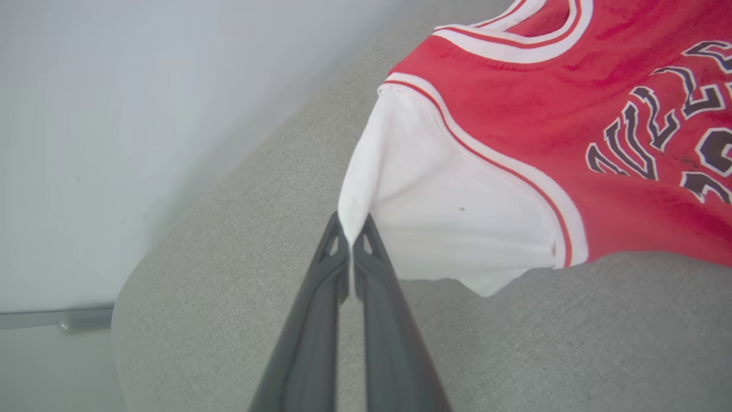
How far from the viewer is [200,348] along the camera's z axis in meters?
0.298

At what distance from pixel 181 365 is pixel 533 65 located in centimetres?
45.3

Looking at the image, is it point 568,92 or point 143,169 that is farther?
point 143,169

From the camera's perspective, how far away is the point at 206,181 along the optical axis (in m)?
0.547

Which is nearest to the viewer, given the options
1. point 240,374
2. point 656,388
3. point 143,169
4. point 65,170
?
point 656,388

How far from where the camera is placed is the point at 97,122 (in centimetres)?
36.4

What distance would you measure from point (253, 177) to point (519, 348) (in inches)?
13.16

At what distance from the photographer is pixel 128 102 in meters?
0.372

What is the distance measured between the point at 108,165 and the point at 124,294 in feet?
0.649

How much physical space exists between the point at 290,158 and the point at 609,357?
355mm

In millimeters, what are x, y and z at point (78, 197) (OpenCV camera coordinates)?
(-454, -1, 420)

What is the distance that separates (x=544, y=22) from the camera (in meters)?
0.226

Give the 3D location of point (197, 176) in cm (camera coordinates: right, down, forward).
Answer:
(-32.0, -4.2, 52.9)

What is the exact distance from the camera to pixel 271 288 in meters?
0.290

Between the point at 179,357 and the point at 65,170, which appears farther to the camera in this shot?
the point at 65,170

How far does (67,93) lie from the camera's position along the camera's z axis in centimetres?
32.1

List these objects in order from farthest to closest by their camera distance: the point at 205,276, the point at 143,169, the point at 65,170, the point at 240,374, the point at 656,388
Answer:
the point at 143,169, the point at 65,170, the point at 205,276, the point at 240,374, the point at 656,388

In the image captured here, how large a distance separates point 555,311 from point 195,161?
564 mm

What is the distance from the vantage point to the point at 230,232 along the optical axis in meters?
0.335

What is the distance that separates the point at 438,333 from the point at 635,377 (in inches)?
5.77

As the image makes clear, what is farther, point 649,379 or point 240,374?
point 240,374

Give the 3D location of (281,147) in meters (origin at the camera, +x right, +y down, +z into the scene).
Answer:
(-0.107, -0.066, 0.359)

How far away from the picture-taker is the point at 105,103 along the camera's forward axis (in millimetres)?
355
